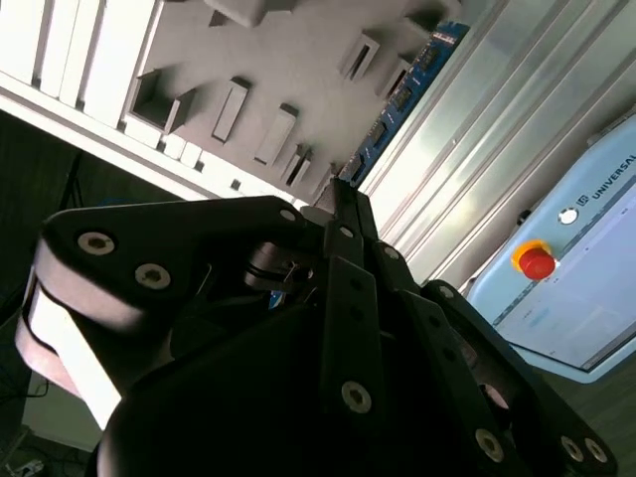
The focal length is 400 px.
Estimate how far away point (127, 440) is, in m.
0.052
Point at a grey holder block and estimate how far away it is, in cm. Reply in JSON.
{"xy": [160, 111], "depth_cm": 34.1}
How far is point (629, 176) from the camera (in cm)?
33.3
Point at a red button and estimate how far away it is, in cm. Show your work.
Location: (538, 263)
Edge pixels: (525, 252), (548, 275)
Size in pixels = sqrt((548 - 525)^2 + (275 - 252)^2) = 33 px
True size: about 2.9 cm
Depth = focal length * true size / size in pixels = 400 * 2.9 / 33 = 35.2 cm
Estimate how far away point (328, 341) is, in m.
0.076
